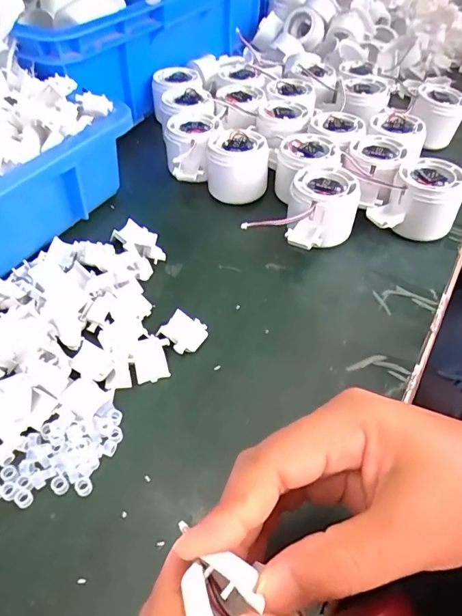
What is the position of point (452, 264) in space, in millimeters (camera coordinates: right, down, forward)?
(190, -37, 397)

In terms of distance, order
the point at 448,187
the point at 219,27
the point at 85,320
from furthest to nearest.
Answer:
1. the point at 219,27
2. the point at 448,187
3. the point at 85,320

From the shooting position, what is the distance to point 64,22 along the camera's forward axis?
1.490 feet

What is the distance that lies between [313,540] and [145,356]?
184 mm

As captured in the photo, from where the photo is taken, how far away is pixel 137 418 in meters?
0.293

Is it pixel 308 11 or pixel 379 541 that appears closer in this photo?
pixel 379 541

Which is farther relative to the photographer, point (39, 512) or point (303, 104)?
point (303, 104)

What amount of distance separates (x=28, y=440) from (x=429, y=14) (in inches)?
34.16

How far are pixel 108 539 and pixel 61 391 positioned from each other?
0.313ft

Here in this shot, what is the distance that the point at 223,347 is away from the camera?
0.331m

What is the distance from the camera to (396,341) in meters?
0.335

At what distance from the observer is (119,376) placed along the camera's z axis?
1.014 feet

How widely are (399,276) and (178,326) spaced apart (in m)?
0.192

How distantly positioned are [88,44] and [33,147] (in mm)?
149

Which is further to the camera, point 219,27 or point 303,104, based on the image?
point 219,27

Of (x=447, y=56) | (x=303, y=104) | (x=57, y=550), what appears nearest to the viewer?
(x=57, y=550)

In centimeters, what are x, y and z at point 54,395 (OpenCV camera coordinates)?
(-11.1, 5.5, 29.2)

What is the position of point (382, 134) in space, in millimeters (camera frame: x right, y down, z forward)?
(146, -168, 449)

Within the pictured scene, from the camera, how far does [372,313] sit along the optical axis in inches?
14.05

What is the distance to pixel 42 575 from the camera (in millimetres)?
232

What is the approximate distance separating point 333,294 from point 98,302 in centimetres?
18.3

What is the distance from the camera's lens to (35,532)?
246 millimetres

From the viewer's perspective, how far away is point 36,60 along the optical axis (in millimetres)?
423
